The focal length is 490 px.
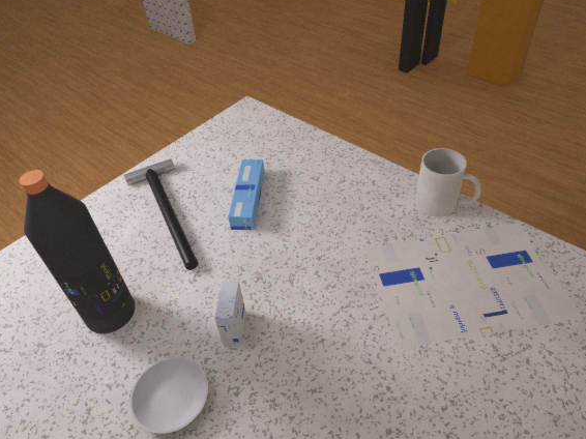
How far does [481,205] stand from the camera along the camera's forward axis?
3.174ft

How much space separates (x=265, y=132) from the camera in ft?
3.874

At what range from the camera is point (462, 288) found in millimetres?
836

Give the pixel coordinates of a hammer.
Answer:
(165, 207)

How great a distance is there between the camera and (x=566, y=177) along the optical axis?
2.139 m

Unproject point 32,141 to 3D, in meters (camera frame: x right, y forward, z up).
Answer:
(-1.402, 2.581, 0.421)

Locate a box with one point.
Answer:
[246, 195]

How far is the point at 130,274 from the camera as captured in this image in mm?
897

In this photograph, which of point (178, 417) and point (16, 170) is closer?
point (178, 417)

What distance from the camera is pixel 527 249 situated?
88.6 cm

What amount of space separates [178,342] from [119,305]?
11.3 cm

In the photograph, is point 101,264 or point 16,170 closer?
point 101,264

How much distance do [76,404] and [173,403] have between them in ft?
0.497

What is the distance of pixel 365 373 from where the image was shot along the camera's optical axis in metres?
0.740

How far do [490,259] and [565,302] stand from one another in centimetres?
13.3

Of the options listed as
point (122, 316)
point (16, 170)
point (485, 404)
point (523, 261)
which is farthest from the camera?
point (16, 170)

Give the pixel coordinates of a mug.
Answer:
(443, 187)

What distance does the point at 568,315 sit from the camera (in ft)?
2.589

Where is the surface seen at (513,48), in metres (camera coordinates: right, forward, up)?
(1.116, 2.504, 0.870)

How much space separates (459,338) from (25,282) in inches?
30.51
